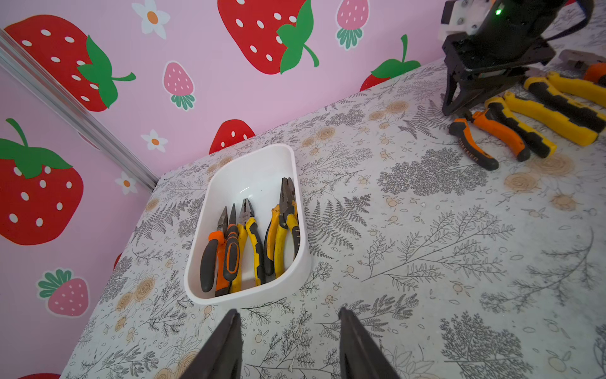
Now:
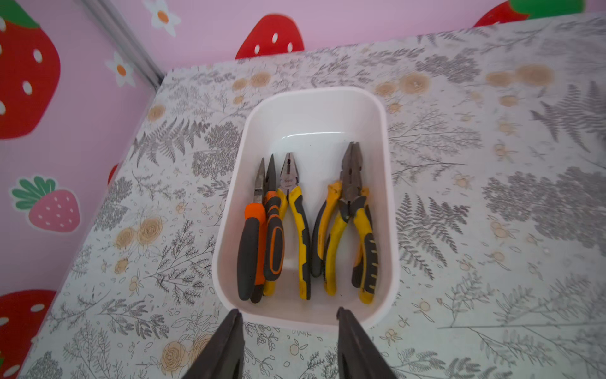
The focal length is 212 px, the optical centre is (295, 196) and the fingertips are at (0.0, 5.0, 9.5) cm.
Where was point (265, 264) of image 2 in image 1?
[224, 268]
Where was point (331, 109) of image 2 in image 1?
[266, 161]
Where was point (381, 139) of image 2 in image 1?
[292, 167]
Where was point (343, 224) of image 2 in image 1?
[283, 230]
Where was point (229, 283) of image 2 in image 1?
[194, 285]
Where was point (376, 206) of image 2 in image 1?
[297, 208]
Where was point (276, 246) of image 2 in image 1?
[231, 254]
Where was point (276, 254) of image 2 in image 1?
[232, 259]
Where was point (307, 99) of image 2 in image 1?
[249, 161]
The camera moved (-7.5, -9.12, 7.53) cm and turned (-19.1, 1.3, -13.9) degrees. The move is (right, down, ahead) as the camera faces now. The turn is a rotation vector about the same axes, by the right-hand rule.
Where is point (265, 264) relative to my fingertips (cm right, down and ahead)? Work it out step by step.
Same point in image 1: (224, 268)
Lens distortion: small
Corrected for the turn = (224, 268) rotated by (19.1, -1.3, 13.9) degrees = (215, 177)
Disparity in y = 177 − 264 = -87 px
Pixels from centre = 177 − 196 = -19 px
Depth = (focal length × move down − pixels from centre × move ahead) ÷ disparity = (212 × (-9.12) − (-19) × 7.53) ÷ (-87) = (-1933.44 − (-143.07)) ÷ (-87) = -1790.37 ÷ (-87) = 20.6 cm
Right of the camera ≈ -3.0 cm
Down from the camera ≈ 6.1 cm
Offset = (right, down, depth) − fingertips = (-3.0, 6.1, 20.6) − (0.0, 5.0, 9.5) = (-3.0, 1.1, 11.1) cm
Between the fingers? no
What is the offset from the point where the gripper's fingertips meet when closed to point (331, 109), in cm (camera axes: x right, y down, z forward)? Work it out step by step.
Same point in image 1: (266, 161)
Lens distortion: small
Corrected for the turn = (266, 161) rotated by (19.1, -1.3, 13.9) degrees = (277, 74)
Disparity in x = 277 − 331 = -54 px
Pixels from centre = 277 − 295 = -18 px
Depth = (focal length × move right − pixels from centre × move ahead) ÷ disparity = (212 × (-7.5) − (-18) × 7.53) ÷ (-54) = (-1590 − (-135.54)) ÷ (-54) = -1454.46 ÷ (-54) = 26.9 cm
Right of the camera ≈ 4.6 cm
Down from the camera ≈ -10.3 cm
Offset = (right, down, depth) − fingertips = (4.6, -10.3, 26.9) − (0.0, 5.0, 9.5) = (4.6, -15.3, 17.4) cm
Between the fingers? no
